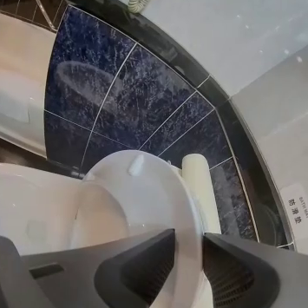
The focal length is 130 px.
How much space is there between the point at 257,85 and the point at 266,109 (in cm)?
11.4

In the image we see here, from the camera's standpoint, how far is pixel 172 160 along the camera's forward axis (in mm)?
570

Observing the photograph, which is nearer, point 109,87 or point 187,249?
point 187,249

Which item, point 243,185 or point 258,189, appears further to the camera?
point 243,185

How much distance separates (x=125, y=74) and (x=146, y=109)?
0.144m

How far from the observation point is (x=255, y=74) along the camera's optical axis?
31.3 centimetres

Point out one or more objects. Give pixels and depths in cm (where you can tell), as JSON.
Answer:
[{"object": "seat", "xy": [139, 194]}, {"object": "tank", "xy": [198, 186], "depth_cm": 29.1}, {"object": "bowl", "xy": [5, 199]}]

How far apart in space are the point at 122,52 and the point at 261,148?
45.3cm

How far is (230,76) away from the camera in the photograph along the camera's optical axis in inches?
13.54

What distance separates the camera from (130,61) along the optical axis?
1.167 ft

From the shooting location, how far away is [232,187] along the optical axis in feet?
0.903

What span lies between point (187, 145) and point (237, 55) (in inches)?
14.07

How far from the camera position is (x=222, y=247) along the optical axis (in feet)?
0.213

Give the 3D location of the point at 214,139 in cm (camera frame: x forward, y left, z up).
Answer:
(39.1, -19.3, 5.1)

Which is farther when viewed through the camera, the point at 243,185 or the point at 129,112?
the point at 129,112

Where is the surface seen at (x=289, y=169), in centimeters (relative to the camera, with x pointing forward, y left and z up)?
(16.9, -26.2, -2.6)

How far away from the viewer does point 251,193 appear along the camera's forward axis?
0.738ft

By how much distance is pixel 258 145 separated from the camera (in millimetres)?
250
